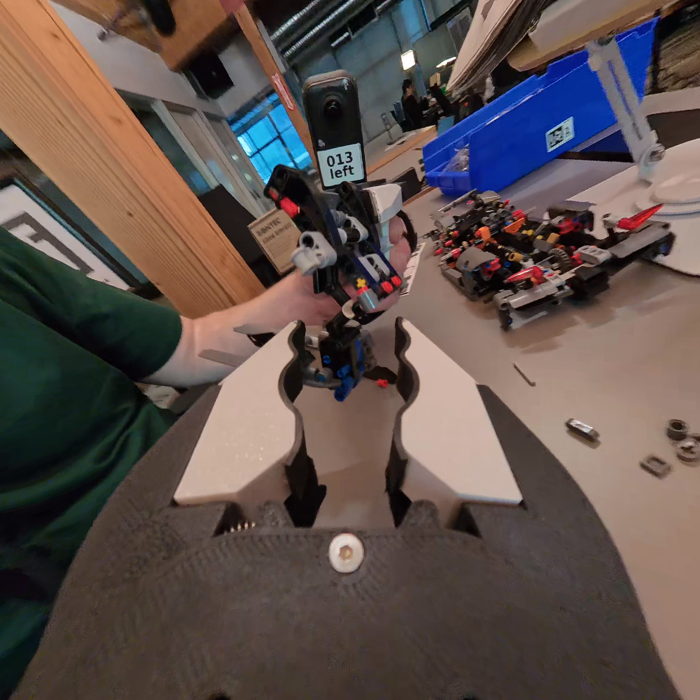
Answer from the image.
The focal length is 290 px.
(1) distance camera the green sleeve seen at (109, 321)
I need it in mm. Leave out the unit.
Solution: 340
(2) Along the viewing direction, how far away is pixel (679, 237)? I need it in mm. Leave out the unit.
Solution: 230
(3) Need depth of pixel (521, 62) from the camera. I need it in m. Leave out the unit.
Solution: 0.290
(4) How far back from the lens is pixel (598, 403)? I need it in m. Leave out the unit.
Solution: 0.174
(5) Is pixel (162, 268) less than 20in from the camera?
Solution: No.
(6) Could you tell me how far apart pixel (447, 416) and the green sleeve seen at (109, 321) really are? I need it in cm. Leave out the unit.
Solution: 40.4
